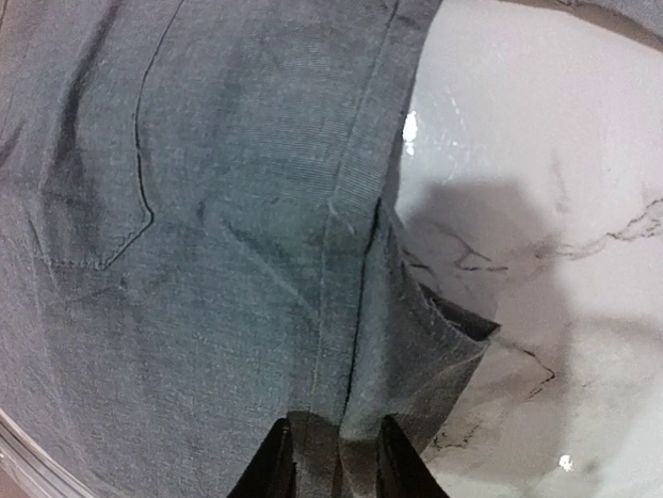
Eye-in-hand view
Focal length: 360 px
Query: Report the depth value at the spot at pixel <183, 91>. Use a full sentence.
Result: The spot at pixel <183, 91> is at a depth of 9.4cm.
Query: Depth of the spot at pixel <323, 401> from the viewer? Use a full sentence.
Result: In this image, the depth of the spot at pixel <323, 401> is roughly 9.1cm.
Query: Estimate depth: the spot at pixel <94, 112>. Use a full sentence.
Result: The estimated depth of the spot at pixel <94, 112> from the camera is 10.5cm.
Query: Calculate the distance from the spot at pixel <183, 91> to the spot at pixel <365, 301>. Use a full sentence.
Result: The distance of the spot at pixel <183, 91> from the spot at pixel <365, 301> is about 7.9cm.
